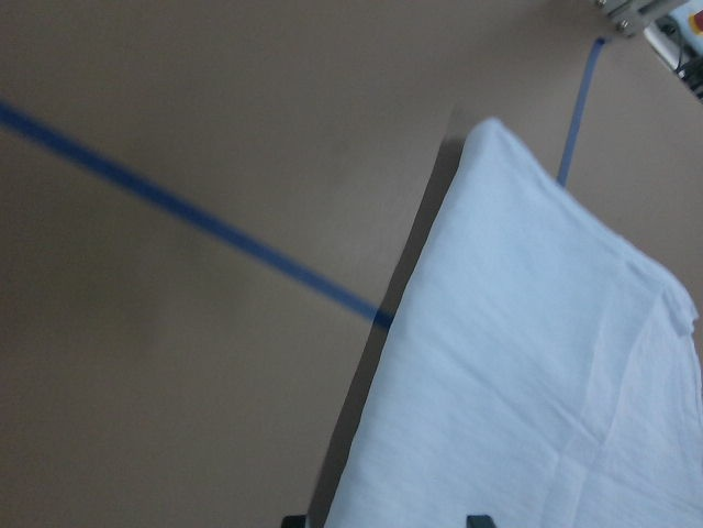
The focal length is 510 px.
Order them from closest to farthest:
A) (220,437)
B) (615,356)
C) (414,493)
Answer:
(220,437)
(414,493)
(615,356)

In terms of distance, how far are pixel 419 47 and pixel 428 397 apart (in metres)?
0.233

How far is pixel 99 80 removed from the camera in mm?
243

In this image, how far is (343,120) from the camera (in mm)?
309

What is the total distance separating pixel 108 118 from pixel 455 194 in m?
0.210

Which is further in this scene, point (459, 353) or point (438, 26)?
point (438, 26)

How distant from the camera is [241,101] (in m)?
0.278

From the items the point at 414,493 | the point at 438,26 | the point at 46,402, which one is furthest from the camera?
the point at 438,26

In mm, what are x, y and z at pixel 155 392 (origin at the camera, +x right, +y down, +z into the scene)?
(-89, 56, 230)

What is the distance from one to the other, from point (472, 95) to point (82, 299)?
0.286 m

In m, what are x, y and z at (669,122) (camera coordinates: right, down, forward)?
(0.312, -0.142, 0.500)

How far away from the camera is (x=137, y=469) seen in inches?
8.73

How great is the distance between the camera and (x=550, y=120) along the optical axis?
408 millimetres

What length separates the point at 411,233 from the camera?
12.60 inches

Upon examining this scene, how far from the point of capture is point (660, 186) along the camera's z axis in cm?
47.3

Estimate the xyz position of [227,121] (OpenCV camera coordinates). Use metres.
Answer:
(-0.066, -0.077, 0.272)

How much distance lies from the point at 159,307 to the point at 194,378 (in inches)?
1.47

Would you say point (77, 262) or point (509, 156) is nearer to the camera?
point (77, 262)

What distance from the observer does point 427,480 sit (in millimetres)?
293

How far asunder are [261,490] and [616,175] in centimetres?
38.2

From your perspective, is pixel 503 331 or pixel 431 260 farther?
pixel 503 331

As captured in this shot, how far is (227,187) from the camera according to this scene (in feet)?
0.869

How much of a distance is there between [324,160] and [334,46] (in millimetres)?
76
